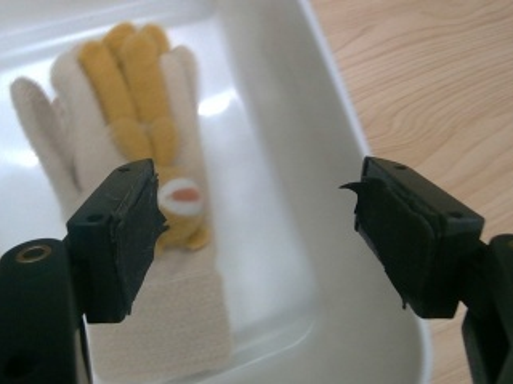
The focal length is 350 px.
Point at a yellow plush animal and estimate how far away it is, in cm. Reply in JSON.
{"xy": [119, 60], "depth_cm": 19.8}
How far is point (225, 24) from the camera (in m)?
0.25
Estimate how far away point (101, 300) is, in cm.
7.5
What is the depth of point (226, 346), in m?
0.21
